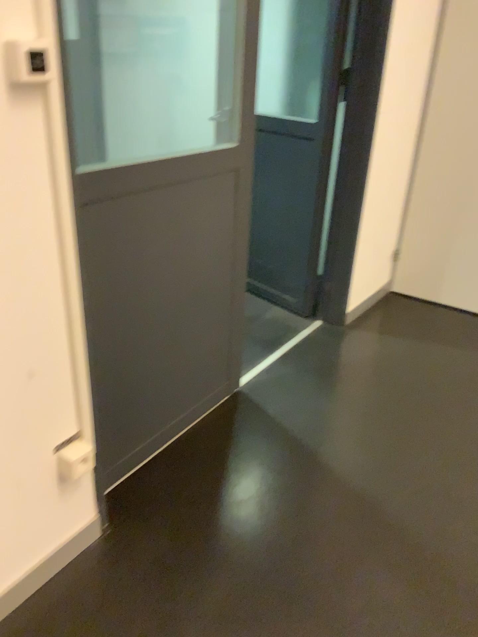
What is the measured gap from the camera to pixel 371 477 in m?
1.87

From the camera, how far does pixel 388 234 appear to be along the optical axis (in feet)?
10.0

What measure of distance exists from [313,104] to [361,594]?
91.0 inches

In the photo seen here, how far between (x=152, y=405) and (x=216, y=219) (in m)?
0.68

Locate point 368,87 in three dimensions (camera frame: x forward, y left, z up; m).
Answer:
(2.44, -0.59, 1.05)

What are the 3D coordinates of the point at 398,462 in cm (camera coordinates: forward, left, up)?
(195, -58, -54)

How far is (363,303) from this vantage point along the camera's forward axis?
3062mm

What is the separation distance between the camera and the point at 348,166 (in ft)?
8.66

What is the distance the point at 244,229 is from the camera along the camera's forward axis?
1.99 metres

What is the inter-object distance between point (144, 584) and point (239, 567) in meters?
0.26

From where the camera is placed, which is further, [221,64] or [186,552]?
[221,64]

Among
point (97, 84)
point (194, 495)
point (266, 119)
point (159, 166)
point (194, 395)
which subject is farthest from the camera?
point (266, 119)

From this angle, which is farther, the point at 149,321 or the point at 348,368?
the point at 348,368

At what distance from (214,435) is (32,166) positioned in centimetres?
127

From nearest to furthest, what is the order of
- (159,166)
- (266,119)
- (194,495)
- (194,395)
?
(159,166)
(194,495)
(194,395)
(266,119)

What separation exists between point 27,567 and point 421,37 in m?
2.72

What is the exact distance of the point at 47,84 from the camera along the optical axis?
104cm

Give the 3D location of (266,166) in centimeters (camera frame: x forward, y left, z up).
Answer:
(292, -14, 82)

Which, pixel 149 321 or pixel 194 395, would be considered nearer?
pixel 149 321

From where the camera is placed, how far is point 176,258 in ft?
5.61

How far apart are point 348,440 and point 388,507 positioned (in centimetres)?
35

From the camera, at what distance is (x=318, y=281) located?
2.95 meters

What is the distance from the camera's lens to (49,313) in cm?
122
